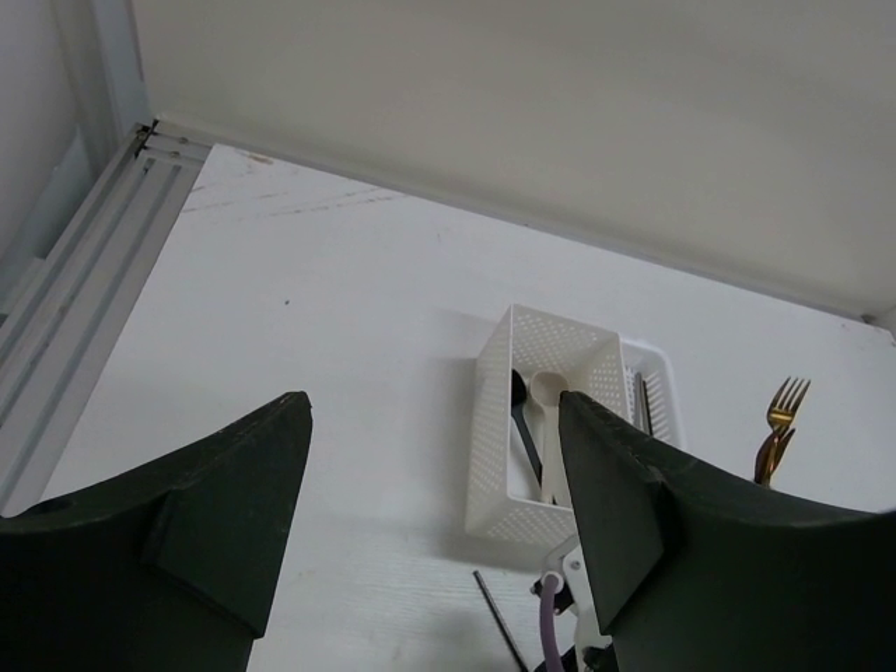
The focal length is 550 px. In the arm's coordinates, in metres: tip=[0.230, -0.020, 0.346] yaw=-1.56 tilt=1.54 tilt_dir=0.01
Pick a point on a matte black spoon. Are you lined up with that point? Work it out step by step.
Matte black spoon: at (529, 447)
Going straight down, the gripper lands at: (305, 628)
Offset right in the picture ≈ 0.192 m
Offset up in the picture ≈ 0.172 m
Picture right, in the arm's axes = (cos(yaw), sin(yaw)) = (cos(-1.56), sin(-1.56)) = (0.011, -1.000)
Picture up, in the arm's axes = (-sin(yaw), cos(yaw)) = (1.000, 0.011)
Move = offset right * picture right + offset up * picture up = 0.192 * (0.011, -1.000) + 0.172 * (1.000, 0.011) = (0.174, -0.190) m
Target = tip + move = (0.230, -0.020) + (0.174, -0.190) = (0.404, -0.210) m
Distance to move = sqrt(0.174^2 + (-0.190)^2) = 0.258 m
Lined up (within 0.02 m)? 0.258 >= 0.02, so no
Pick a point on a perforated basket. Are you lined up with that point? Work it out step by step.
Perforated basket: at (529, 342)
Going straight down, the gripper lands at: (305, 628)
Offset right in the picture ≈ 0.180 m
Offset up in the picture ≈ 0.267 m
Picture right, in the arm's axes = (cos(yaw), sin(yaw)) = (cos(-1.56), sin(-1.56)) = (0.011, -1.000)
Picture up, in the arm's axes = (-sin(yaw), cos(yaw)) = (1.000, 0.011)
Move = offset right * picture right + offset up * picture up = 0.180 * (0.011, -1.000) + 0.267 * (1.000, 0.011) = (0.269, -0.177) m
Target = tip + move = (0.230, -0.020) + (0.269, -0.177) = (0.499, -0.197) m
Distance to move = sqrt(0.269^2 + (-0.177)^2) = 0.322 m
Lined up (within 0.02 m)? 0.322 >= 0.02, so no
